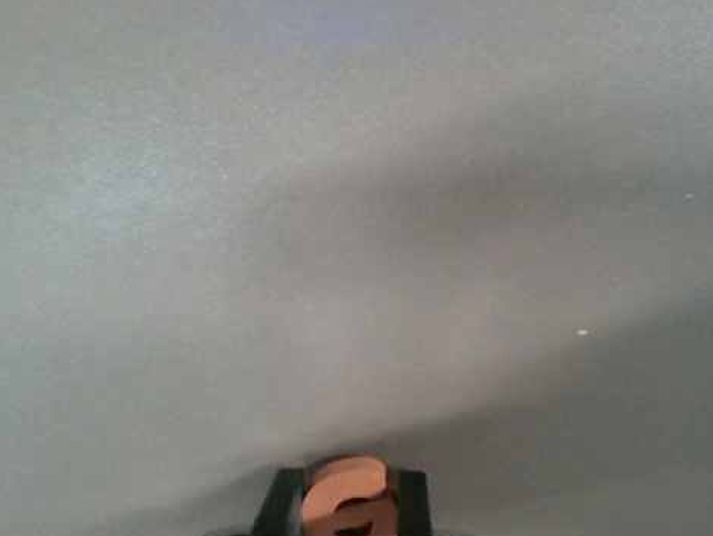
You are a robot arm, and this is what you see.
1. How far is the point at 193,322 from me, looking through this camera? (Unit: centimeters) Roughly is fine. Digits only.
16
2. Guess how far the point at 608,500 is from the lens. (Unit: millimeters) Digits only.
158
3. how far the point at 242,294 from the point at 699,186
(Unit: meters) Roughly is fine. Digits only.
0.12
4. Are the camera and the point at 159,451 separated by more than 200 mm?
nope
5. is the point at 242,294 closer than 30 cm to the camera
yep
